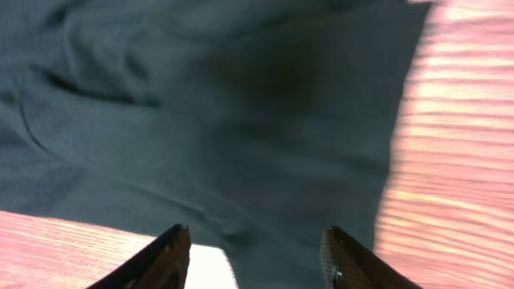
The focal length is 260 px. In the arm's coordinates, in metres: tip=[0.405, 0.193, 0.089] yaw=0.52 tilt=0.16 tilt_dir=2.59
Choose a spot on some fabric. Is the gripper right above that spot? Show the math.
Fabric: at (198, 111)
Spot straight below the gripper: (265, 153)
Gap right in the picture ~ -0.048 m
Gap up in the picture ~ 0.029 m
Picture right, in the arm's axes = (cos(yaw), sin(yaw)) = (cos(0.52), sin(0.52)) = (0.868, 0.497)
Picture up, in the arm's axes = (-sin(yaw), cos(yaw)) = (-0.497, 0.868)
Move = gap right * picture right + gap up * picture up = -0.048 * (0.868, 0.497) + 0.029 * (-0.497, 0.868) = (-0.056, 0.001) m
New position = tip + move = (0.405, 0.193) + (-0.056, 0.001) = (0.349, 0.194) m
Length of the move = sqrt((-0.056)**2 + 0.001**2) = 0.056 m
Lined up (within 0.02 m)? 0.056 >= 0.02, so no
